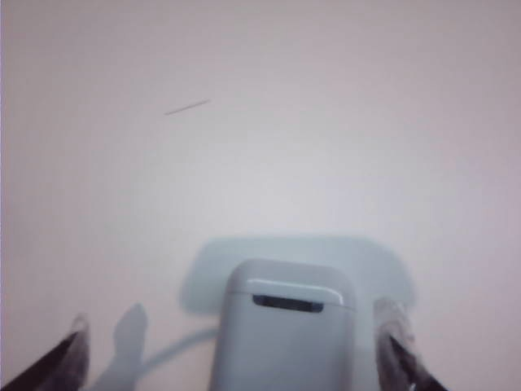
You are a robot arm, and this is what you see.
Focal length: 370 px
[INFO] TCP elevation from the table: 4 cm.
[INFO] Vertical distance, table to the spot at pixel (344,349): 2 cm.
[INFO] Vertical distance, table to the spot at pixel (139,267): 0 cm.
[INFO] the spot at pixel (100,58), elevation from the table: 0 cm.
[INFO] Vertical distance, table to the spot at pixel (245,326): 2 cm.
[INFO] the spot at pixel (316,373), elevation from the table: 2 cm.
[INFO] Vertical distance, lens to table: 14 cm.
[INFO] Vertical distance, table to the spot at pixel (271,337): 2 cm.
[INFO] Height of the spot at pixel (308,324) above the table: 2 cm.
